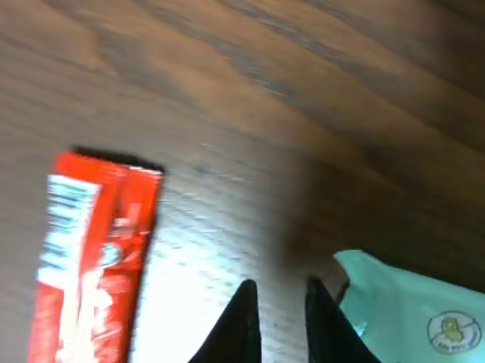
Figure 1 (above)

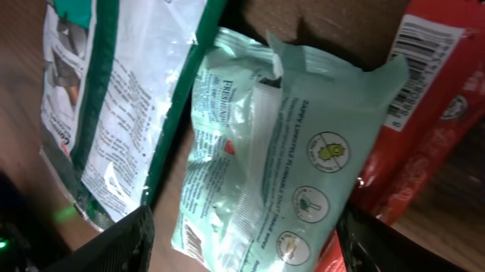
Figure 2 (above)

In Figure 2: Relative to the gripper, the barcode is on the right.
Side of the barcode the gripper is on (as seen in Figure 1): right
